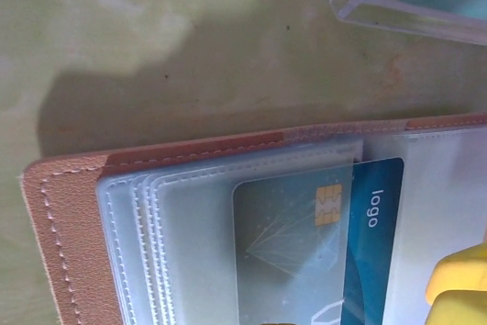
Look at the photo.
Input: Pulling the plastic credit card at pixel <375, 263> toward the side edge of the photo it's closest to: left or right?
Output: right
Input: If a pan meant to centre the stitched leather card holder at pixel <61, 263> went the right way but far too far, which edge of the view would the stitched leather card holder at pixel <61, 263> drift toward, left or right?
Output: right
